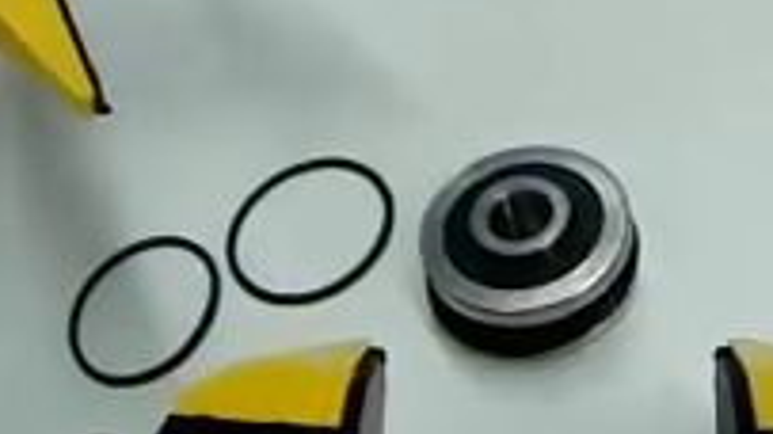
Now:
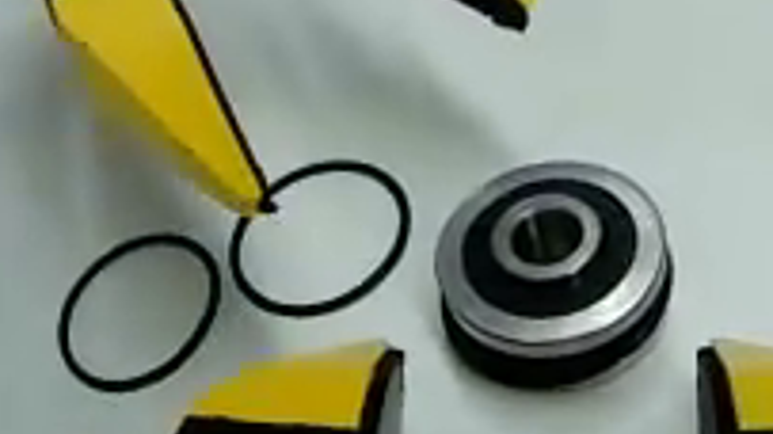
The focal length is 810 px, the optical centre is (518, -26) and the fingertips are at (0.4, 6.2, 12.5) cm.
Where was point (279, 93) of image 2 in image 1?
[261, 90]
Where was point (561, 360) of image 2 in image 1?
[539, 327]
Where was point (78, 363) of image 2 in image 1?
[88, 361]
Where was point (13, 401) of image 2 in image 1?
[28, 400]
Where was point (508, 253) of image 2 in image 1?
[485, 231]
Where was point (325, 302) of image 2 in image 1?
[320, 290]
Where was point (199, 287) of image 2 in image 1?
[200, 284]
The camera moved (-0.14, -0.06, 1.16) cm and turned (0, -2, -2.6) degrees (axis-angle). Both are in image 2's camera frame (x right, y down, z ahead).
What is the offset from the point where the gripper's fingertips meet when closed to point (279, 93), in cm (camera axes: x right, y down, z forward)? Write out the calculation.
Same point in image 1: (261, 90)
Lens distortion: too large to triangulate
Estimated depth ≈ 21.4 cm
Right of the camera ≈ -6.6 cm
Down from the camera ≈ 3.3 cm
From the fingertips = (right, down, depth) - fingertips = (-6.6, 3.3, 21.4) - (0.4, 6.2, 12.5) = (-7.0, -2.9, 8.9) cm
Is that point where the fingertips would close? no
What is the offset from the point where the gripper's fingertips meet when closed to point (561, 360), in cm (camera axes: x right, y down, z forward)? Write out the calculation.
Same point in image 1: (539, 327)
Lens distortion: too large to triangulate
Estimated depth ≈ 12.2 cm
Right of the camera ≈ 0.7 cm
Down from the camera ≈ 6.3 cm
From the fingertips = (right, down, depth) - fingertips = (0.7, 6.3, 12.2) - (0.4, 6.2, 12.5) = (0.3, 0.1, -0.3) cm
Is that point where the fingertips would close? yes
